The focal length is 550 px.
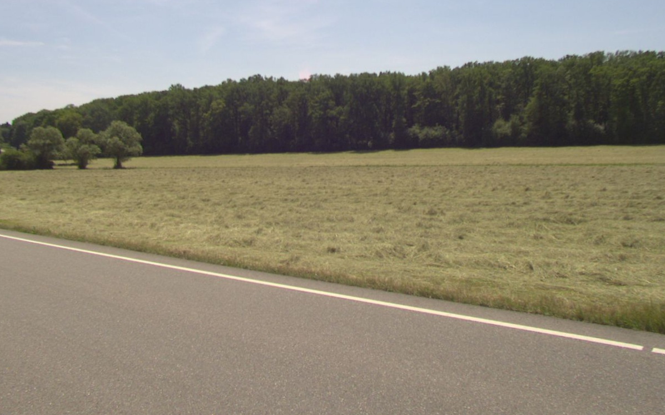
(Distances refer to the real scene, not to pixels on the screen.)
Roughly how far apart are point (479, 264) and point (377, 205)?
58.8ft

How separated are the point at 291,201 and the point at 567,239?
2042cm

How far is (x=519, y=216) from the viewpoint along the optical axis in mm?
23480

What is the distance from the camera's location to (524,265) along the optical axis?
1285cm

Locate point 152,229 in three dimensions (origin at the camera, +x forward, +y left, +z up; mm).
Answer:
(22848, 7545, -874)

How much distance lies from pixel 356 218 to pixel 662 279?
15.2 meters

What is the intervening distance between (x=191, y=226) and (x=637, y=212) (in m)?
17.9

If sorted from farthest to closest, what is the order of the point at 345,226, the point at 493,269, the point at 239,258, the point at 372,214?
the point at 372,214 > the point at 345,226 > the point at 239,258 > the point at 493,269

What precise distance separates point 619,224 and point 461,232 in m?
6.03

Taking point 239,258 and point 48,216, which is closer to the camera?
point 239,258

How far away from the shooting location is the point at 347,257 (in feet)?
49.3

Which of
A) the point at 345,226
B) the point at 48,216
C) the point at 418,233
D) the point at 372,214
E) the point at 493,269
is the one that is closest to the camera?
the point at 493,269

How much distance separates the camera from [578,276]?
39.3ft

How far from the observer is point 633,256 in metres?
13.7

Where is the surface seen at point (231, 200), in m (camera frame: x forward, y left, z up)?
(38.76, 7.13, 0.50)

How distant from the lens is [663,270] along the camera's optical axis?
11768 mm

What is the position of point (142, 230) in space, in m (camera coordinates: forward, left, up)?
(22.75, 7.94, -0.95)

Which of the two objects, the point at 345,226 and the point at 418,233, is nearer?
the point at 418,233

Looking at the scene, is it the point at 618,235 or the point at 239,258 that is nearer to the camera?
the point at 239,258

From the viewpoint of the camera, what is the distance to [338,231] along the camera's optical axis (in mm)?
20338

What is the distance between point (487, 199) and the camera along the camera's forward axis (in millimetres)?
33211

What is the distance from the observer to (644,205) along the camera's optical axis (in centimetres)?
2565

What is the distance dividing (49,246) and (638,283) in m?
12.0
